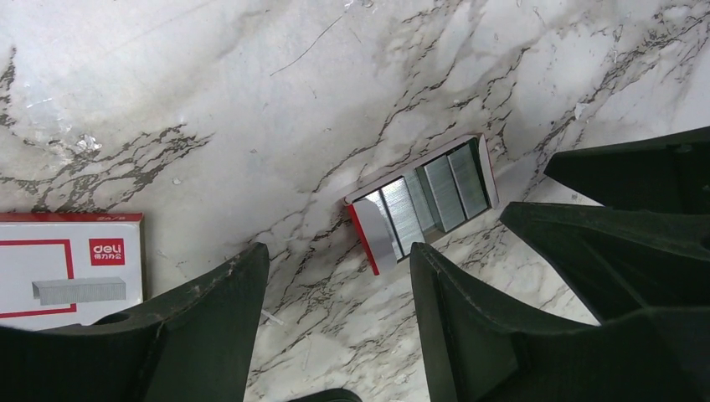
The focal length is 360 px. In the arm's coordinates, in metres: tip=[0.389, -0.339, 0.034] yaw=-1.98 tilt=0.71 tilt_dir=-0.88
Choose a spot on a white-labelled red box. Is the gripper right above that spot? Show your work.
White-labelled red box: pixel (69, 253)
Going straight down, the gripper lands at: (329, 239)
Offset right in the image ≈ -0.093 m
Offset up in the image ≈ 0.010 m (measured in the arm's xy plane; from this camera angle, the point appears below the landing spot)
Image right, in the arm's axes = (cos(yaw), sin(yaw)) = (cos(-1.98), sin(-1.98)) = (-0.398, -0.917)
Image up, in the arm's axes = (-sin(yaw), cos(yaw)) = (0.917, -0.398)
Move = offset right · image right + offset up · image up = -0.093 · (-0.398, -0.917) + 0.010 · (0.917, -0.398) = (0.046, 0.081) m
New position = tip + move = (0.389, -0.339) + (0.046, 0.081) = (0.435, -0.258) m
Distance to move = √(0.046² + 0.081²) = 0.093 m
Lined up (within 0.02 m)? 0.093 ≥ 0.02, so no
